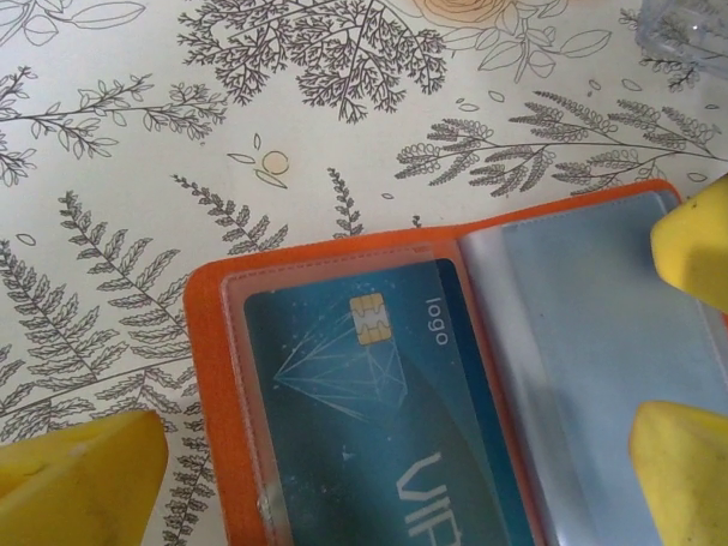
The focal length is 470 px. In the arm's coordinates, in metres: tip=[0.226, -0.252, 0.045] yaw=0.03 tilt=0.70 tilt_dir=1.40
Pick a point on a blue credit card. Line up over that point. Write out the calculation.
Blue credit card: pixel (385, 429)
Where the gripper would land: (389, 424)
Offset right in the picture ≈ -0.001 m
Offset up in the picture ≈ -0.001 m
Picture right, in the arm's axes = (cos(yaw), sin(yaw)) = (cos(0.03), sin(0.03)) = (1.000, 0.030)
Picture up, in the arm's axes = (-sin(yaw), cos(yaw)) = (-0.030, 1.000)
Move = offset right × picture right + offset up × picture up = -0.001 × (1.000, 0.030) + (-0.001) × (-0.030, 1.000) = (-0.001, -0.001) m
New position = tip + move = (0.226, -0.252) + (-0.001, -0.001) = (0.225, -0.253) m
Length of the move = √((-0.001)² + (-0.001)²) = 0.001 m
Already lined up (within 0.02 m)? 0.001 < 0.02, so yes
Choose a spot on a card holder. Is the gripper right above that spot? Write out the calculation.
Card holder: pixel (593, 339)
Where the gripper would land: (389, 424)
Offset right in the picture ≈ 0.053 m
Offset up in the picture ≈ 0.018 m
Picture right, in the arm's axes = (cos(yaw), sin(yaw)) = (cos(0.03), sin(0.03)) = (1.000, 0.030)
Picture up, in the arm's axes = (-sin(yaw), cos(yaw)) = (-0.030, 1.000)
Move = offset right × picture right + offset up × picture up = 0.053 × (1.000, 0.030) + 0.018 × (-0.030, 1.000) = (0.052, 0.020) m
New position = tip + move = (0.226, -0.252) + (0.052, 0.020) = (0.278, -0.232) m
Length of the move = √(0.052² + 0.020²) = 0.056 m
Lined up (within 0.02 m)? 0.056 ≥ 0.02, so no
